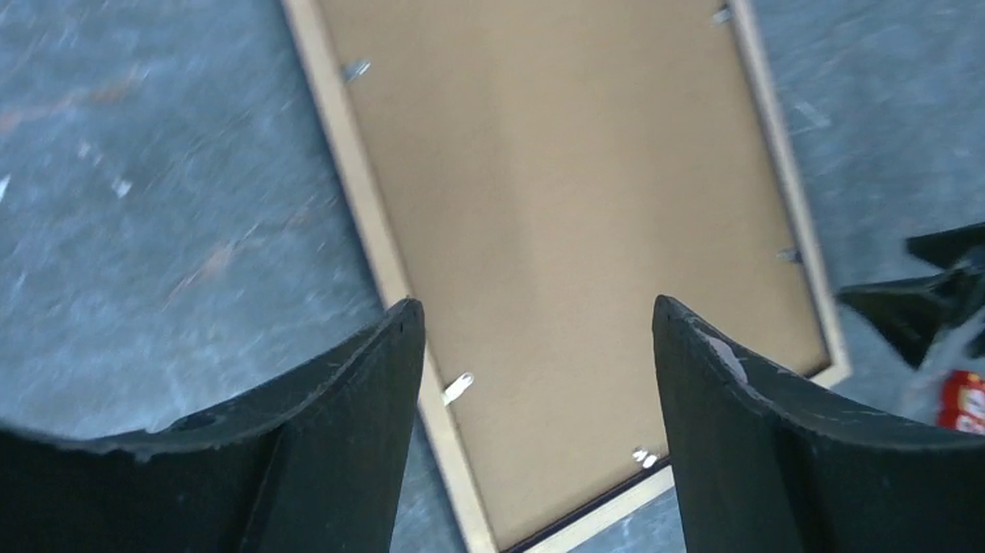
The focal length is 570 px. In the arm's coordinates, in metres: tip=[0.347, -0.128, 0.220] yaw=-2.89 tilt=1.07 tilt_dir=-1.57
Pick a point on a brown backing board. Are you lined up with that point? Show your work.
Brown backing board: at (564, 149)
Where the gripper would land if it went straight down: (396, 314)
Offset right in the image ≈ 0.110 m
Offset up in the image ≈ 0.111 m
Image right, in the arm's axes = (cos(yaw), sin(yaw)) = (cos(-2.89), sin(-2.89)) = (-0.969, -0.249)
Image up, in the arm's axes = (-sin(yaw), cos(yaw)) = (0.249, -0.969)
Move = offset right · image right + offset up · image up = 0.110 · (-0.969, -0.249) + 0.111 · (0.249, -0.969) = (-0.079, -0.135) m
New position = tip + move = (0.347, -0.128) + (-0.079, -0.135) = (0.268, -0.263) m
Distance to move = √((-0.079)² + (-0.135)²) = 0.156 m
Lined up (within 0.02 m)? 0.156 ≥ 0.02, so no
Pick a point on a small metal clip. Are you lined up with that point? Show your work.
Small metal clip: at (459, 385)
Where the gripper would land if it went straight down: (396, 314)
Offset right in the image ≈ 0.039 m
Offset up in the image ≈ -0.044 m
Image right, in the arm's axes = (cos(yaw), sin(yaw)) = (cos(-2.89), sin(-2.89)) = (-0.969, -0.249)
Image up, in the arm's axes = (-sin(yaw), cos(yaw)) = (0.249, -0.969)
Move = offset right · image right + offset up · image up = 0.039 · (-0.969, -0.249) + (-0.044) · (0.249, -0.969) = (-0.049, 0.033) m
New position = tip + move = (0.347, -0.128) + (-0.049, 0.033) = (0.298, -0.095) m
Distance to move = √((-0.049)² + 0.033²) = 0.059 m
Lined up (within 0.02 m)? 0.059 ≥ 0.02, so no
